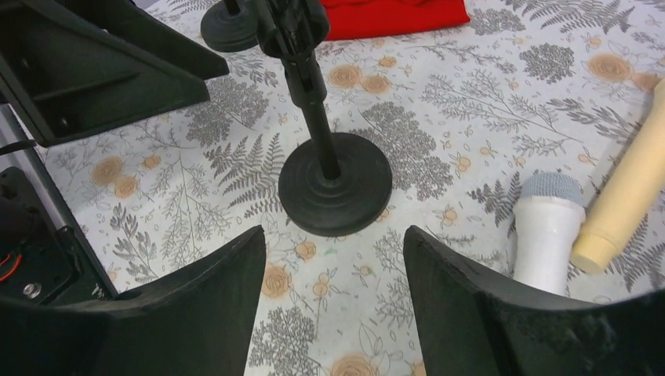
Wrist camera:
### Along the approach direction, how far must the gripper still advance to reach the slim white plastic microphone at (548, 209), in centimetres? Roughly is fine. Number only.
7

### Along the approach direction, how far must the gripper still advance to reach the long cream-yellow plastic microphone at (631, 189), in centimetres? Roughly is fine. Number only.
9

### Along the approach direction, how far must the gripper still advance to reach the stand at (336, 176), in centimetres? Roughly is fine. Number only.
13

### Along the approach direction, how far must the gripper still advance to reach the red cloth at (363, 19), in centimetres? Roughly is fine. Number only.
37

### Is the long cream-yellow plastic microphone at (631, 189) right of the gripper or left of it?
right

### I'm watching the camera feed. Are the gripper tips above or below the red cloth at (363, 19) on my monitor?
below

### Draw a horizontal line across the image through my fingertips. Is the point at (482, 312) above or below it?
below

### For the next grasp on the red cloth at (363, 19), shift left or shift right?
right

